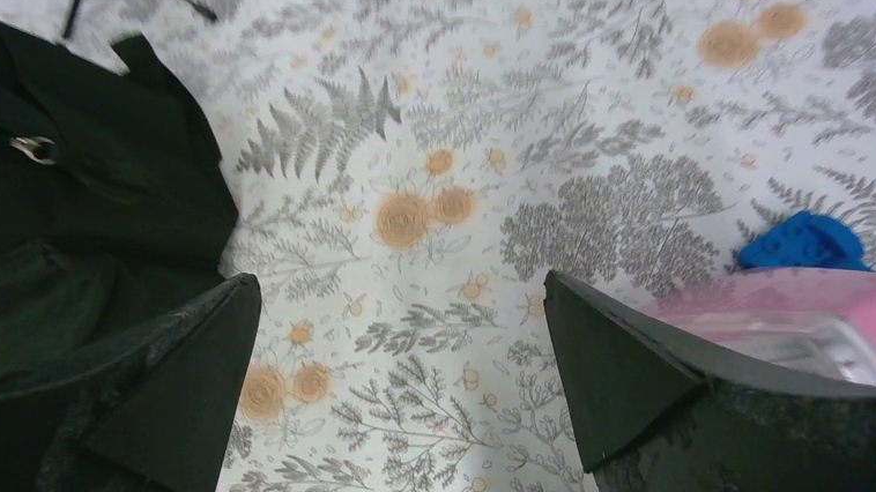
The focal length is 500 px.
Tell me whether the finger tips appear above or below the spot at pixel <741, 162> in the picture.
below
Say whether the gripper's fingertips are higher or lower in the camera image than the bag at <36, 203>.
lower
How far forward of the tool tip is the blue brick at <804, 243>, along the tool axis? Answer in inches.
4.1
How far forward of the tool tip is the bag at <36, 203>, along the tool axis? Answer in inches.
4.5
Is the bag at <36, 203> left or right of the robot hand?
left
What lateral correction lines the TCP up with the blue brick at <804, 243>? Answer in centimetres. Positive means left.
-25.0
